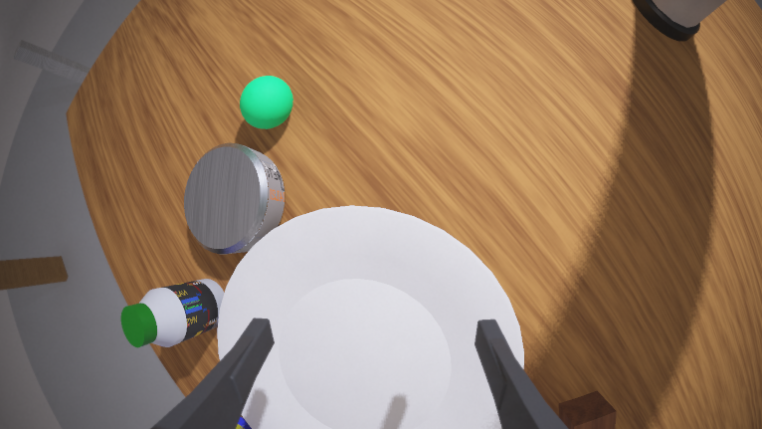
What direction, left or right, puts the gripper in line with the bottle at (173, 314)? left
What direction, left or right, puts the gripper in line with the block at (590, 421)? right
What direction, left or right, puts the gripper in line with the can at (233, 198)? left
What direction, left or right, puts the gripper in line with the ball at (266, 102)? left
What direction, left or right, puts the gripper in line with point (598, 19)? right
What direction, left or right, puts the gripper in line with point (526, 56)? right
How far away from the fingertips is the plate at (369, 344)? 10.6 centimeters
